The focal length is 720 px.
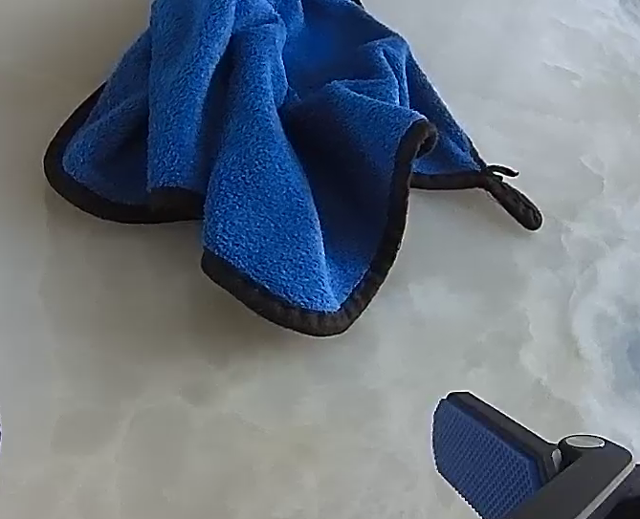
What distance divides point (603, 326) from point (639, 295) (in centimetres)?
4.0

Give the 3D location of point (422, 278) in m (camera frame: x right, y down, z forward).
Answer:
(0.047, 0.009, 0.328)

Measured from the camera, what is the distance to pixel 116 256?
0.953ft

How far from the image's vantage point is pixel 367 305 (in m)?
0.310

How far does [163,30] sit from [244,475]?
214 mm

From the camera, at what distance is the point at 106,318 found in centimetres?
27.1

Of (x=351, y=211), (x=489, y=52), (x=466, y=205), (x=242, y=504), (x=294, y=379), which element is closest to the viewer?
(x=242, y=504)

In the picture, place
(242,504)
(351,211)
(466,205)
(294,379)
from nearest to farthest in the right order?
(242,504) → (294,379) → (351,211) → (466,205)

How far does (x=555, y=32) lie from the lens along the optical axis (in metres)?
0.525

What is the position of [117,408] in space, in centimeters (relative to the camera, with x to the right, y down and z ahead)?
(-7.3, 5.5, 25.0)

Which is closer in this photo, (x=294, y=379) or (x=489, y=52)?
(x=294, y=379)

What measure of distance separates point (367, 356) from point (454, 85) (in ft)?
0.708

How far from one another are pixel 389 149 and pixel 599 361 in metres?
0.143

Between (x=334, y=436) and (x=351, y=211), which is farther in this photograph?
(x=351, y=211)

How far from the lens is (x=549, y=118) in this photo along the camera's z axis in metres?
0.444

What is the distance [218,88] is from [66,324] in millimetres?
126

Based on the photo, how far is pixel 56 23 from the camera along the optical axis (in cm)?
37.9

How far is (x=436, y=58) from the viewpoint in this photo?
0.450 metres

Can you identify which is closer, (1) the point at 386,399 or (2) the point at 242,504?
(2) the point at 242,504

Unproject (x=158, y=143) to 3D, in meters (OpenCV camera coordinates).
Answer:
(-0.067, -0.048, 0.292)

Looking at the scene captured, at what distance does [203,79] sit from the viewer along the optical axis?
0.310m

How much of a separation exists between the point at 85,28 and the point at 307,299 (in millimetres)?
223

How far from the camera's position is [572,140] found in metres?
0.435
